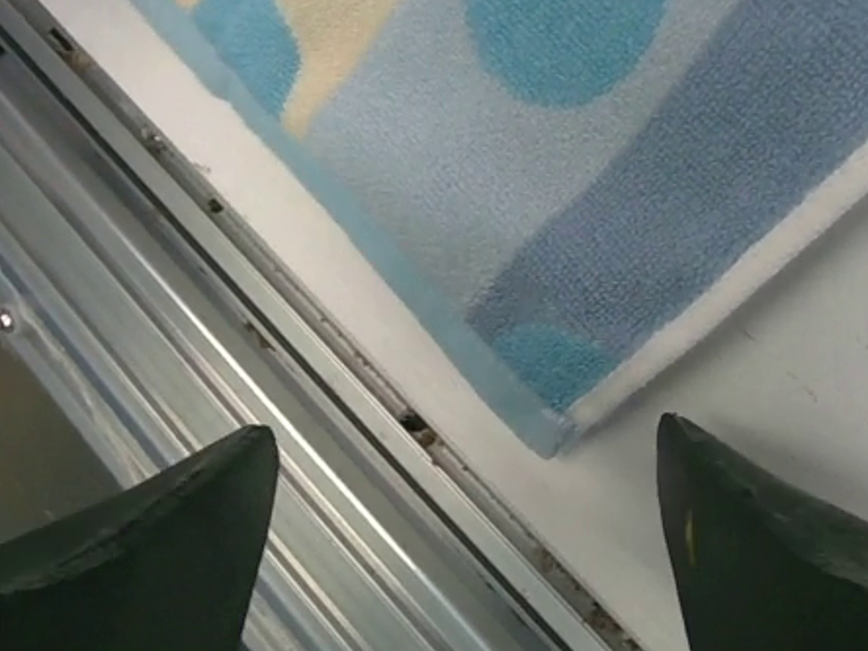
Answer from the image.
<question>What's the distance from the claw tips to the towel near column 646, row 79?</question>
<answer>Around 78 millimeters to the towel near column 646, row 79.</answer>
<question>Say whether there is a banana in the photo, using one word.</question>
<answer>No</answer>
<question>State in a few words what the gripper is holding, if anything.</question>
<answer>Nothing, the gripper is empty.</answer>
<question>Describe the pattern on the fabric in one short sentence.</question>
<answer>It has rounded teal shapes and broad areas of light blue, darker blue and cream.</answer>
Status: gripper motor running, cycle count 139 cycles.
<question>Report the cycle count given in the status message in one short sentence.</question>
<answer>The cycle count is 139 cycles.</answer>
